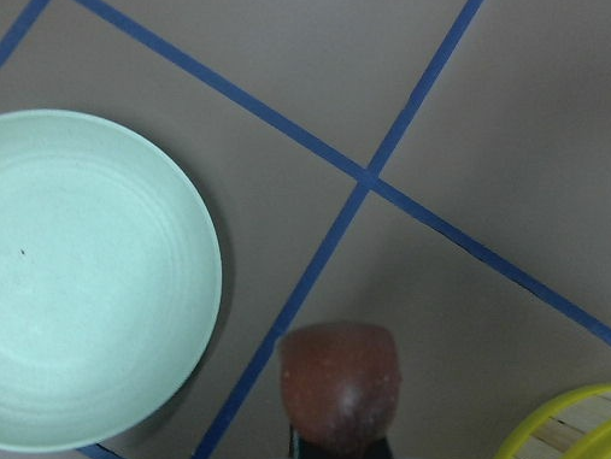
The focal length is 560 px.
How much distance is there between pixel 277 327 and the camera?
363 millimetres

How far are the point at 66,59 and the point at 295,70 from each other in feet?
0.482

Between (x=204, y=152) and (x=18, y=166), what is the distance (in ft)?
0.371

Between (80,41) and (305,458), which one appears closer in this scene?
(305,458)

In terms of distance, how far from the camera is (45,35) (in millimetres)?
350

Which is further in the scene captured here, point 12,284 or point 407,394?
point 407,394

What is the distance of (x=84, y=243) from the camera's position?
34.4cm

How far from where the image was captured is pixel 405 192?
0.382 meters

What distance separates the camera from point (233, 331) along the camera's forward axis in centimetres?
35.8

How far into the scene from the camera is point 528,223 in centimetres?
39.5

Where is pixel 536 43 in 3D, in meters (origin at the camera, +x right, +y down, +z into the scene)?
(0.166, -0.133, 0.405)

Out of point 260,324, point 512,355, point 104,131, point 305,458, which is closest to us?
point 305,458

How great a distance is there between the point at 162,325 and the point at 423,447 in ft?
0.628

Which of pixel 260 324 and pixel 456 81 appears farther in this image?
pixel 456 81

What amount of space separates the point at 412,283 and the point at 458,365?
0.064 metres

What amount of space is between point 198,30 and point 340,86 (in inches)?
3.97

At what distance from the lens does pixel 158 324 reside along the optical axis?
34.6cm

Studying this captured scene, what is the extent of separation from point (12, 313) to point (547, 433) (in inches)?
13.67

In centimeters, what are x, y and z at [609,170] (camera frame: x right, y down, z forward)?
(21.9, -4.3, 40.8)

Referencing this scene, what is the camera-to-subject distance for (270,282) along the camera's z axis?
364 millimetres

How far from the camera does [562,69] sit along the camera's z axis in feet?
1.334

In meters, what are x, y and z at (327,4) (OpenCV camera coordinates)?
(0.015, -0.154, 0.382)

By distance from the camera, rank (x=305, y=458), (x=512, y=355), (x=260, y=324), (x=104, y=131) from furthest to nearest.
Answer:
(x=512, y=355)
(x=260, y=324)
(x=104, y=131)
(x=305, y=458)
